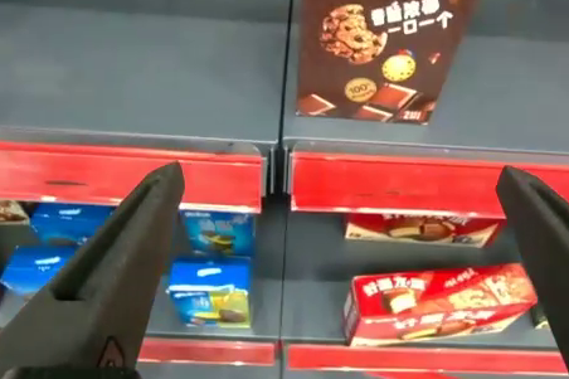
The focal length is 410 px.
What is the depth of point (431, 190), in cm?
27.9
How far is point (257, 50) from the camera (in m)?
0.325
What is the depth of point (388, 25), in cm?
22.6
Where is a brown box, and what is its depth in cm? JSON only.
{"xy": [387, 11], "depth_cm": 22.0}
